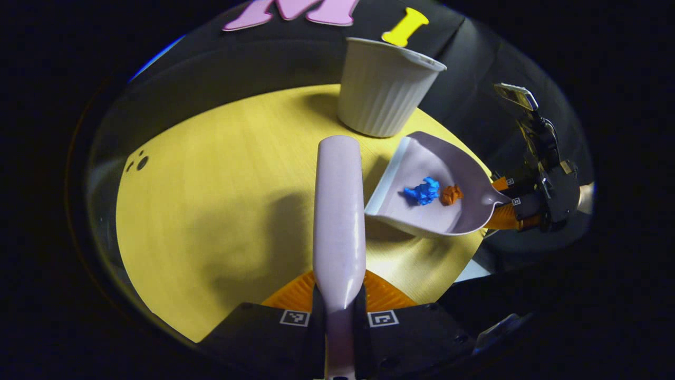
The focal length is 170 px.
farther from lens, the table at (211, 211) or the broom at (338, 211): The table.
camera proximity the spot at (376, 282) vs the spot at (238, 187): The spot at (376, 282).
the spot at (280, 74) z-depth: 36.3 centimeters.
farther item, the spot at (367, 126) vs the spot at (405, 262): The spot at (367, 126).
